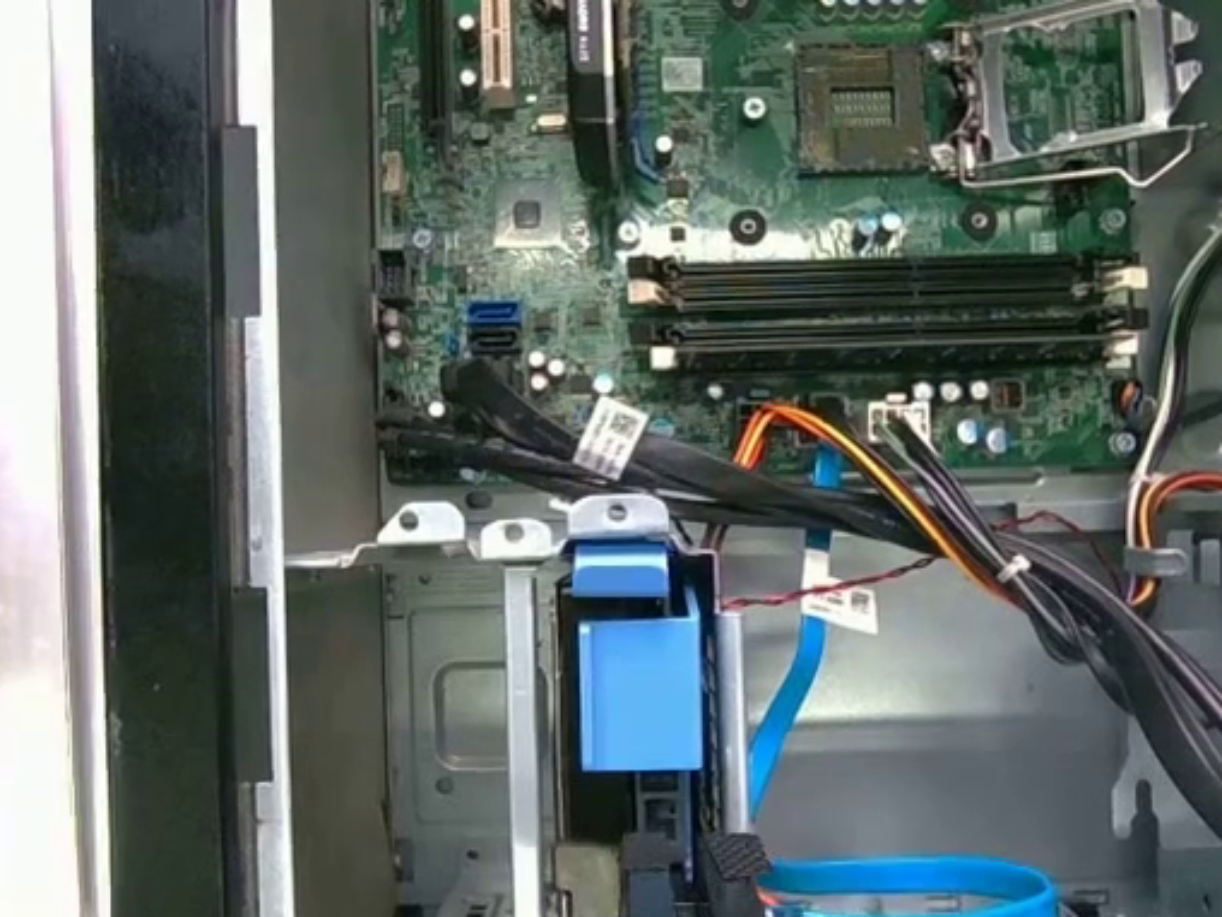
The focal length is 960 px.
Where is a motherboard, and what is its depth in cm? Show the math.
Pixel: (669, 188)
Endpoints: (376, 196), (1129, 196)
Size in the image = 1129 - 376 = 753 px
Actual size ≈ 24.6 cm
Distance from the camera = focal length * actual size / size in the image = 960 * 24.6 / 753 = 31.4 cm
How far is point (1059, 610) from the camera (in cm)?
25.1
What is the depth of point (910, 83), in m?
0.31
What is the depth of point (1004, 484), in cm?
31.7
